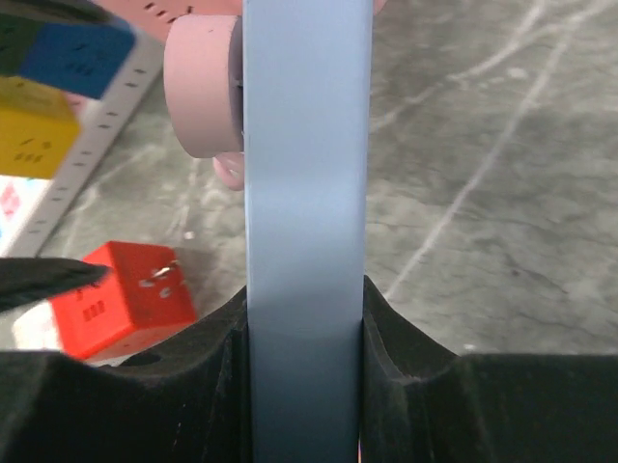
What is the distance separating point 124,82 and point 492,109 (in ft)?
0.855

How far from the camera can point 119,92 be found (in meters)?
0.321

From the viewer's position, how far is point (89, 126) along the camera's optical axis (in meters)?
0.331

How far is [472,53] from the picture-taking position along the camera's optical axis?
0.208 meters

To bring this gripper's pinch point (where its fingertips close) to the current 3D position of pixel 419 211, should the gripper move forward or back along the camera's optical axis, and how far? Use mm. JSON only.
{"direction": "forward", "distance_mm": 71}

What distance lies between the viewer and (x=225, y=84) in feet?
0.314

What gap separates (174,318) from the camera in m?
0.280

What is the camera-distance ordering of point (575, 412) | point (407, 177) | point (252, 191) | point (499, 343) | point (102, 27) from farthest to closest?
point (102, 27), point (407, 177), point (499, 343), point (252, 191), point (575, 412)

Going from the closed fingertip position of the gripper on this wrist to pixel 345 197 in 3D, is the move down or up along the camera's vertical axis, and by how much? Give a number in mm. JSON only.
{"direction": "up", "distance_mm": 26}

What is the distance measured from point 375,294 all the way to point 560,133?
5.36 inches

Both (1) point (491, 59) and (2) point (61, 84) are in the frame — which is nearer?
(1) point (491, 59)

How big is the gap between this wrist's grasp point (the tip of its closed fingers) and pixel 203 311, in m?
0.172

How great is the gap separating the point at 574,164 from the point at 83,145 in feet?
1.118

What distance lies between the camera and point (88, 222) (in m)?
0.370

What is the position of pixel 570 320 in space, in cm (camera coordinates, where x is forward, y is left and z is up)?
(18.3, -11.9, -4.1)

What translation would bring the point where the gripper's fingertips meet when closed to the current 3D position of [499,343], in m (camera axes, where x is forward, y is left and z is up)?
(0.049, -0.091, -0.037)

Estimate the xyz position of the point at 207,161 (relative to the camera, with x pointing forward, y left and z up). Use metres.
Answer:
(0.301, 0.072, 0.050)

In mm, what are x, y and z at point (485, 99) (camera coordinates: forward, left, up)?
(205, -88, 66)

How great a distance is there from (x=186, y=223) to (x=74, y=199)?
14.2 cm

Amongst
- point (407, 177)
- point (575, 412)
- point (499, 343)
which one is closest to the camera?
point (575, 412)

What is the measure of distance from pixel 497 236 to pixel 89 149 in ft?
1.036

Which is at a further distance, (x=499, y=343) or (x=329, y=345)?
(x=499, y=343)

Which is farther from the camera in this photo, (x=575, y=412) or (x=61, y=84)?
(x=61, y=84)

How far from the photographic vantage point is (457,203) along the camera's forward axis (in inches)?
8.29

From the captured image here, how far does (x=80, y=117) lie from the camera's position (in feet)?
1.083

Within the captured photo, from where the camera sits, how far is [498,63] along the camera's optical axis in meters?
0.202

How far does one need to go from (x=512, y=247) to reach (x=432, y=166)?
0.058 meters
